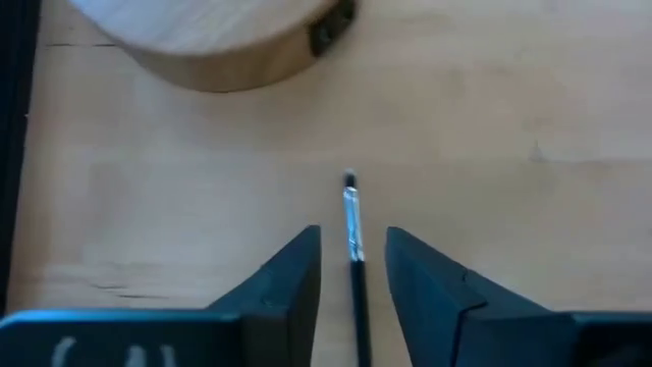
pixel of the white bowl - can't see any white bowl
